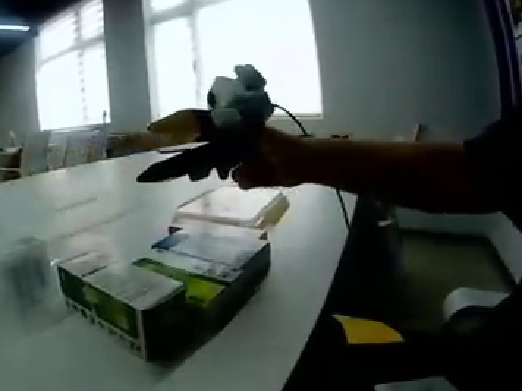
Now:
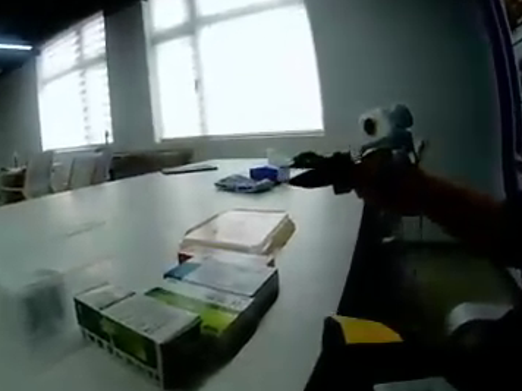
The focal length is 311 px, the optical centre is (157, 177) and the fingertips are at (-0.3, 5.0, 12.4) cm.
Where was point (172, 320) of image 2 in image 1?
[156, 288]
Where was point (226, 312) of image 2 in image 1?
[213, 283]
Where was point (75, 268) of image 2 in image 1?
[58, 237]
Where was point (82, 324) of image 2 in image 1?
[66, 293]
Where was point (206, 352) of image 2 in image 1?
[191, 321]
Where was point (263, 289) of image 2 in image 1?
[253, 261]
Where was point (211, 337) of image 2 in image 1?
[197, 307]
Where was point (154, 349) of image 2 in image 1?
[136, 316]
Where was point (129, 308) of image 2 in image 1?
[112, 275]
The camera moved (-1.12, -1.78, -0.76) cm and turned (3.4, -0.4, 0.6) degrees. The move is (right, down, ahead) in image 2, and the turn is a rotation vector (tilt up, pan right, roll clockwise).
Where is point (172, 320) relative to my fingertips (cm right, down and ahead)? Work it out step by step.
Match in image 1: (156, 288)
Lens distortion: too large to triangulate
Depth ≈ 24.2 cm
Right of the camera ≈ 1.3 cm
Down from the camera ≈ 12.1 cm
From the fingertips = (right, down, depth) − fingertips = (1.3, 12.1, 24.2) − (-0.3, 5.0, 12.4) = (1.6, 7.1, 11.8) cm
Between the fingers? no
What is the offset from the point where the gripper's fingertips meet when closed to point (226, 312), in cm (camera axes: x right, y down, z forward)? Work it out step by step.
Match in image 1: (213, 283)
Lens distortion: too large to triangulate
Depth ≈ 28.2 cm
Right of the camera ≈ 6.8 cm
Down from the camera ≈ 13.4 cm
From the fingertips = (right, down, depth) − fingertips = (6.8, 13.4, 28.2) − (-0.3, 5.0, 12.4) = (7.1, 8.4, 15.8) cm
Between the fingers? no
